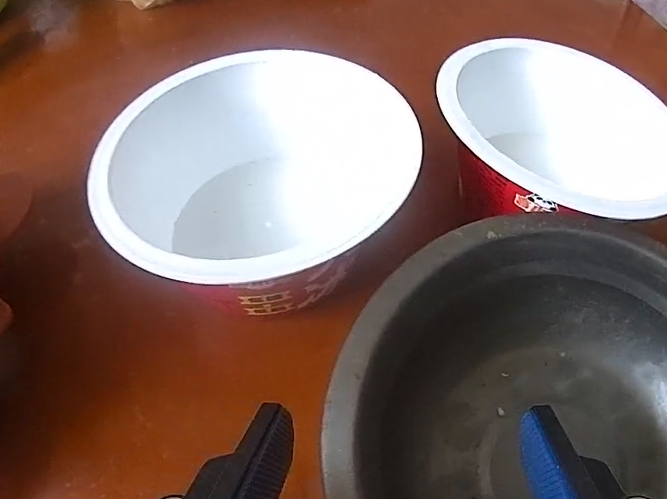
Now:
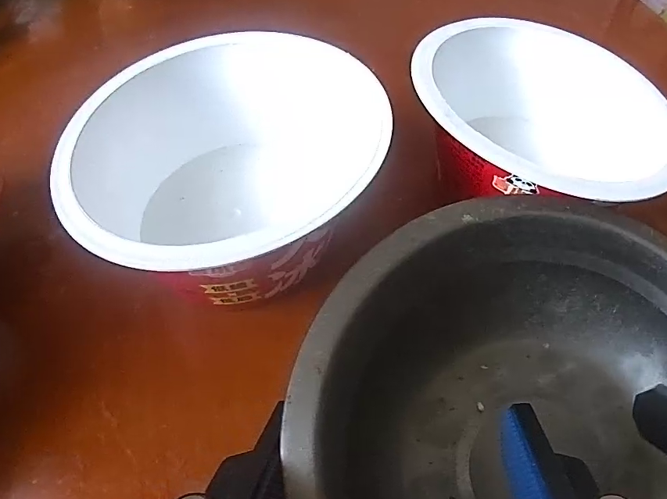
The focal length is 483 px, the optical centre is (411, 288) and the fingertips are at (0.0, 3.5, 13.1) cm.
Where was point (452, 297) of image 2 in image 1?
[476, 309]
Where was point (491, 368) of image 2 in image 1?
[511, 375]
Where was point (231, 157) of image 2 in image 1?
[259, 171]
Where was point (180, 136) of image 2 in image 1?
[210, 150]
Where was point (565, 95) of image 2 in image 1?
[580, 114]
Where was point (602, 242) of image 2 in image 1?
[617, 257]
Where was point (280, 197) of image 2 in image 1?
[311, 211]
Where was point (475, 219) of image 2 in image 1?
[499, 235]
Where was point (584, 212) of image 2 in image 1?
[600, 229]
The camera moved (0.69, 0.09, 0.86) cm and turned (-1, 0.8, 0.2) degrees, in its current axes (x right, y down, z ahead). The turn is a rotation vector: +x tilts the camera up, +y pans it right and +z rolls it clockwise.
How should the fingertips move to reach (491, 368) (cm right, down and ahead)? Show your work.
Match in image 1: (511, 375)
Lens distortion: too large to triangulate
Depth by eye: about 15.1 cm
Right of the camera = (x - centre x) * depth / focal length = (491 - 411) * 15.1 / 483 = 2.5 cm
Down from the camera = (y - centre y) * depth / focal length = (368 - 288) * 15.1 / 483 = 2.5 cm
Offset = (right, down, depth) - fingertips = (2.5, 2.5, 15.1) - (0.0, 3.5, 13.1) = (2.5, -1.0, 2.0) cm
Between the fingers? no
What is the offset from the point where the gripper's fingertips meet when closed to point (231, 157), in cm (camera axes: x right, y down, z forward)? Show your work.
Match in image 1: (259, 171)
Lens distortion: too large to triangulate
Depth by eye: about 18.4 cm
Right of the camera: about -7.4 cm
Down from the camera: about -5.4 cm
Offset = (right, down, depth) - fingertips = (-7.4, -5.4, 18.4) - (0.0, 3.5, 13.1) = (-7.4, -8.9, 5.3) cm
Between the fingers? no
